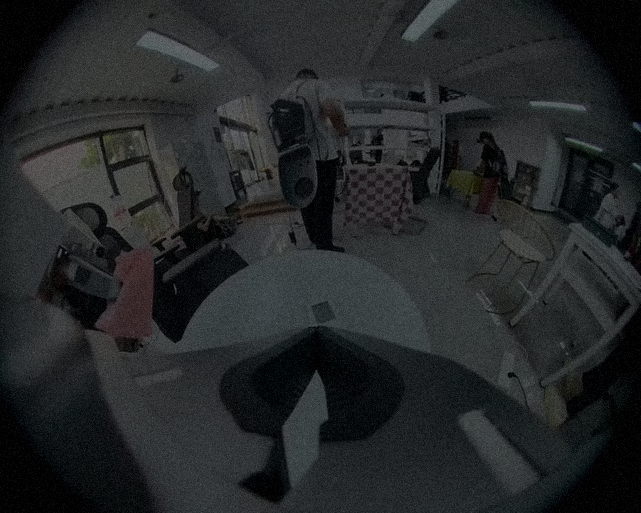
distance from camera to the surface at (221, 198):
3.14 m
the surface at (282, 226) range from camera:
2.42 m
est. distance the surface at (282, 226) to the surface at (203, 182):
2.09 m
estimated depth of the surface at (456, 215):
2.04 m
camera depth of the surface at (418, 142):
2.36 m
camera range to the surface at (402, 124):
2.22 m
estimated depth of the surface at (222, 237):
2.43 m
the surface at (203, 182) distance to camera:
2.53 m
